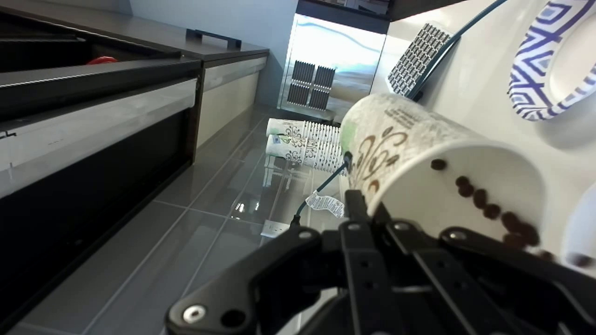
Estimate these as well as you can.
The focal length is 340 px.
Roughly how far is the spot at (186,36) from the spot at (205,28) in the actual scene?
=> 26.9 inches
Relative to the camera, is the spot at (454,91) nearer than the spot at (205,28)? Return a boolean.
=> true
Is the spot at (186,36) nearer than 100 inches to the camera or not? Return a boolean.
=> true
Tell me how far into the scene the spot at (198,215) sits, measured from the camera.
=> 34.2 inches
